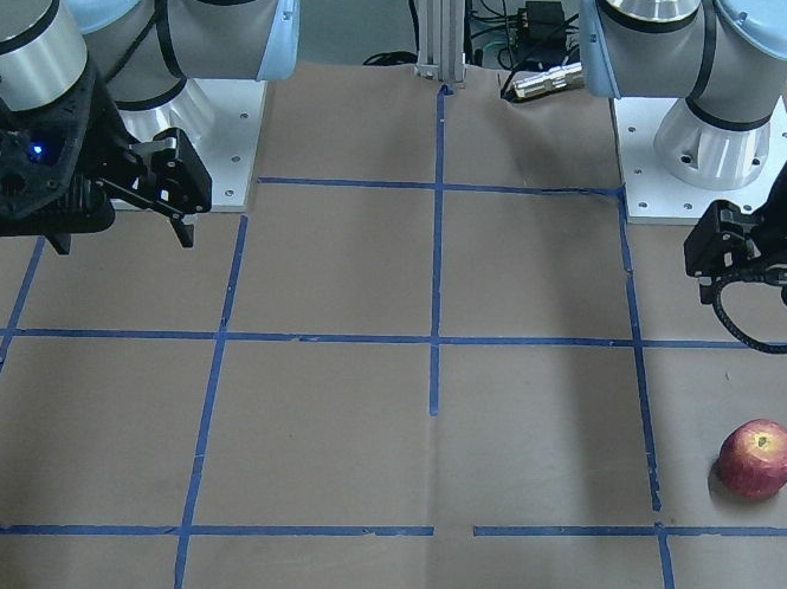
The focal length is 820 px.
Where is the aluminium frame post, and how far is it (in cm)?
(440, 0), 108.8 cm
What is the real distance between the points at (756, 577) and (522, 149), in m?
0.643
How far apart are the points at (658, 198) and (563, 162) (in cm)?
13.7
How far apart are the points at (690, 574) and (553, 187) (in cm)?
54.4
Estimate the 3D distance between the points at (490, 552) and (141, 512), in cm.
36.1
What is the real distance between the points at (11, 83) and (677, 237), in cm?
79.8
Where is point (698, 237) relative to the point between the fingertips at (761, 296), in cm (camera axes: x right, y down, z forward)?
-6.7, -3.3, -6.9
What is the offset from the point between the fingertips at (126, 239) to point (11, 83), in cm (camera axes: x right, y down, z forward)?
2.4, -4.5, -18.9
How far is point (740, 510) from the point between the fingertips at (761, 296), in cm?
30.4
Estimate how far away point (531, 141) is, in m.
1.137
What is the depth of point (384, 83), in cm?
118.2
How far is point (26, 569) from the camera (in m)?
0.812
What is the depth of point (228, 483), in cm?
86.9
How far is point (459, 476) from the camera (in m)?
0.883
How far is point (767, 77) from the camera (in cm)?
96.2
